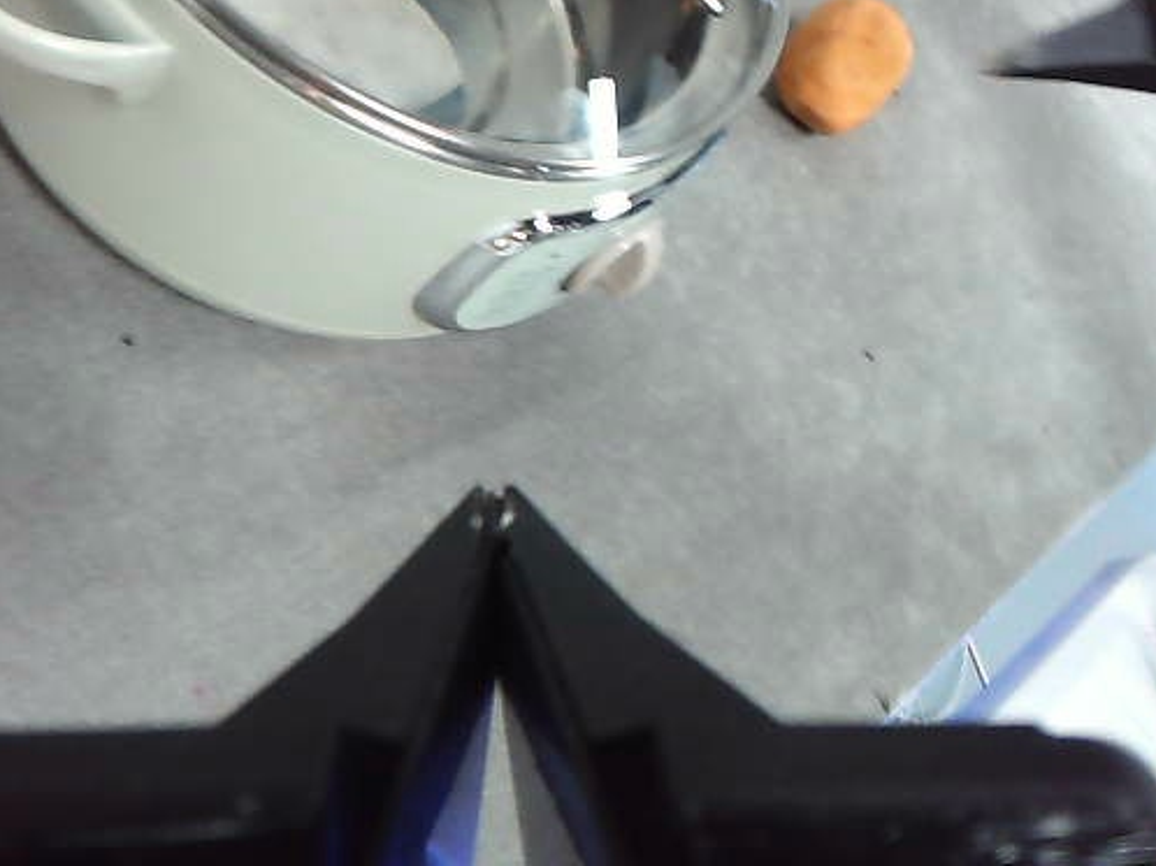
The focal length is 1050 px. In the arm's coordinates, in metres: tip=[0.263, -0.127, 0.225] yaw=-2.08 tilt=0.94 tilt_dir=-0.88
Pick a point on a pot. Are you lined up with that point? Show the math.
Pot: at (370, 40)
Spot straight below the gripper: (154, 730)
Error right in the image ≈ 0.043 m
Error up in the image ≈ 0.260 m
Image right, in the arm's axes = (cos(yaw), sin(yaw)) = (cos(-2.08), sin(-2.08)) = (-0.487, -0.873)
Image up, in the arm's axes = (-sin(yaw), cos(yaw)) = (0.873, -0.487)
Move = error right × image right + error up × image up = 0.043 × (-0.487, -0.873) + 0.260 × (0.873, -0.487) = (0.206, -0.164) m
Goal = tip + move = (0.263, -0.127) + (0.206, -0.164) = (0.469, -0.291) m
Length of the move = √(0.206² + (-0.164)²) = 0.263 m
Lined up (within 0.02 m)? 0.263 ≥ 0.02, so no
